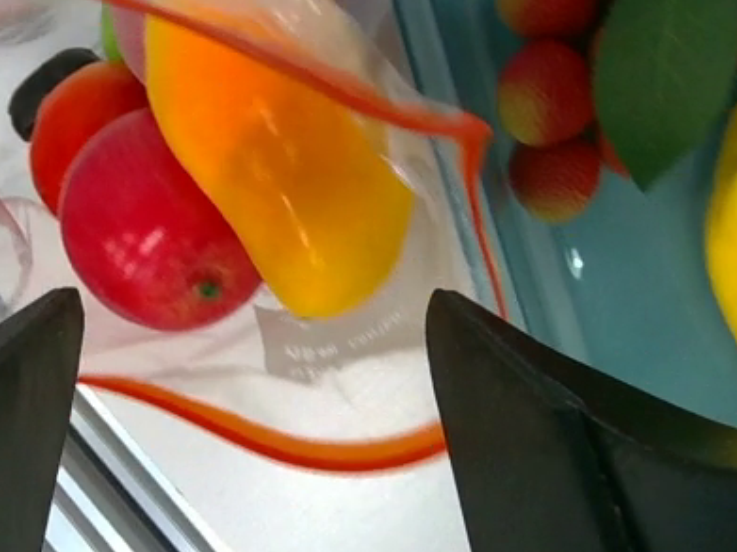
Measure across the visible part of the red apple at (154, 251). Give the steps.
True size ≈ 7.1 cm
Endpoints: (83, 149), (204, 324)
Apparent size = √((204 − 83)² + (324 − 149)²) = 213 px
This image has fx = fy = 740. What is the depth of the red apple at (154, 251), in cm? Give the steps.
Depth = focal length × true size ÷ apparent size = 740 × 7.1 ÷ 213 = 24.7 cm
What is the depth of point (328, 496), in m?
0.37
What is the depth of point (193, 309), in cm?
24.6
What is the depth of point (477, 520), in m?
0.12
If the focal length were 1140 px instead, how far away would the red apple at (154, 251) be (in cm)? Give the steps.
Depth = focal length × true size ÷ apparent size = 1140 × 7.1 ÷ 213 = 38.0 cm
